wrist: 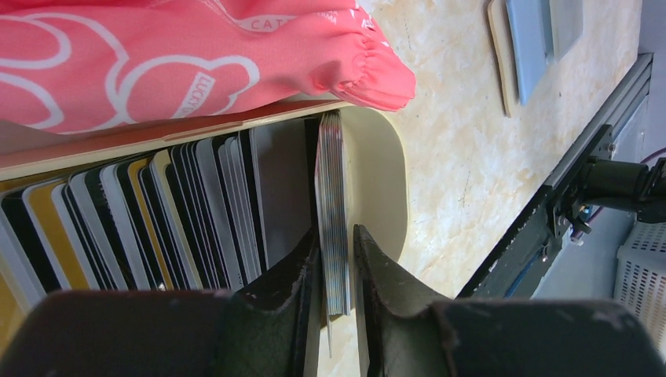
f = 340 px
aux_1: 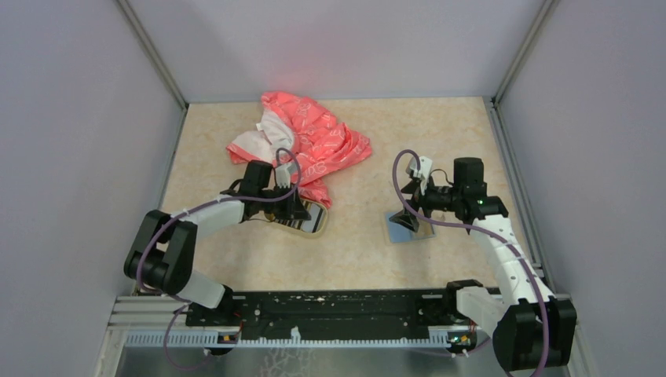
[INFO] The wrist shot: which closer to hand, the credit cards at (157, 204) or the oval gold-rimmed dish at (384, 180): The oval gold-rimmed dish.
